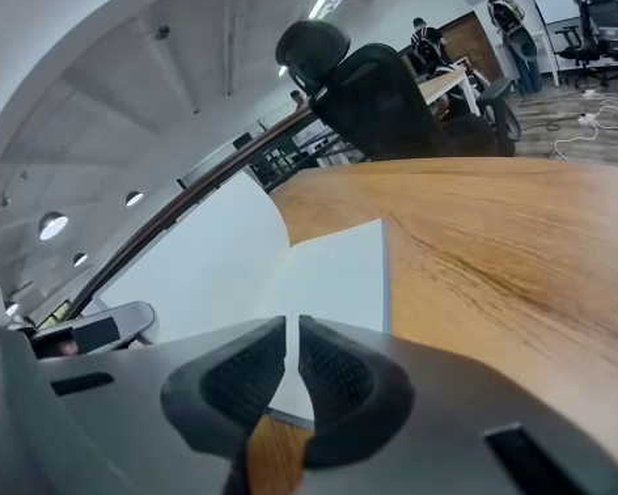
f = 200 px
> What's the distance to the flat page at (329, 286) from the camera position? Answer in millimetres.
That's 198 millimetres.
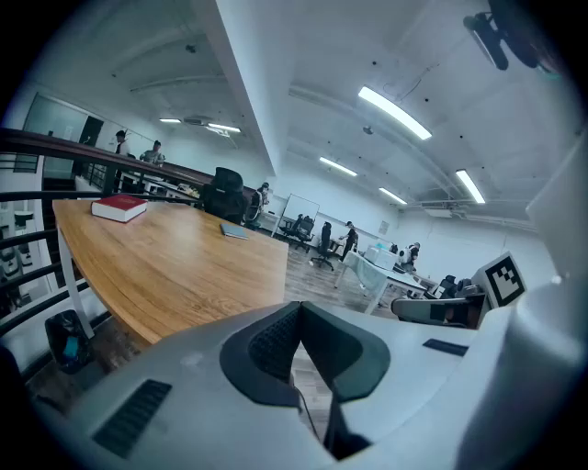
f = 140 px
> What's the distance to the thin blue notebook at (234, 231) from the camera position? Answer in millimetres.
That's 774 millimetres.
